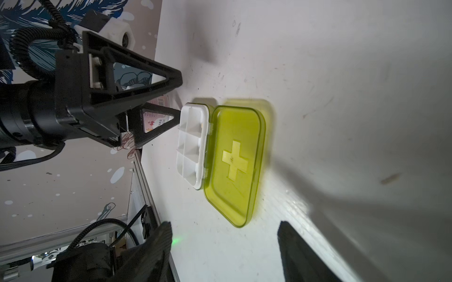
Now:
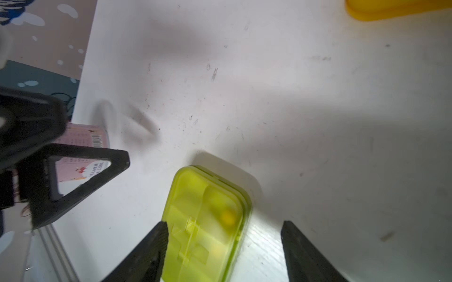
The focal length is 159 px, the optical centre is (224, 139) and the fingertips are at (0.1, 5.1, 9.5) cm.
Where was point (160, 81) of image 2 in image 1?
[200, 46]
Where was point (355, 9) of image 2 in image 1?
out of view
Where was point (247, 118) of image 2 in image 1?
[261, 66]
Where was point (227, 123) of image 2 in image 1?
[245, 75]
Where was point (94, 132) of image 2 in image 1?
[160, 96]
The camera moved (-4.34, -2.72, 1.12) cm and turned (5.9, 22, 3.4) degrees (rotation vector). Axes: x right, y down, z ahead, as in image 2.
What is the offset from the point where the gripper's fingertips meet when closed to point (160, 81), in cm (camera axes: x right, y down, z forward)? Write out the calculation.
Same point in image 1: (200, 46)
Lens distortion: small
With the camera's turn undone = (200, 46) rotated by (-5.9, -22, -3.4) degrees = (128, 59)
Shift in x = 128 - 160 = -32 px
Pixels from centre = 128 - 224 = -96 px
Depth = (focal length * move right - pixels from centre * move ahead) / shift = (159 * (-4.34) - (-96) * 1.12) / (-32) = (-690.06 - (-107.52)) / (-32) = -582.54 / (-32) = 18.2 cm
Right of the camera: about -7.3 cm
Down from the camera: about -6.3 cm
From the fingertips = (right, down, depth) - fingertips = (-7.3, -6.3, 18.2) - (0.1, 5.1, 9.5) = (-7.4, -11.4, 8.7) cm
Would closing now pinch that exact spot? no
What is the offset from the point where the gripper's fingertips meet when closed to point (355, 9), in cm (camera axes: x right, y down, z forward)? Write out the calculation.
Same point in image 1: out of view, so can't triangulate
Estimated depth: about 9.4 cm
Right of the camera: about 7.8 cm
Down from the camera: about -7.2 cm
From the fingertips = (right, down, depth) - fingertips = (7.8, -7.2, 9.4) - (0.1, 5.1, 9.5) = (7.7, -12.3, -0.1) cm
Would closing now pinch that exact spot? no
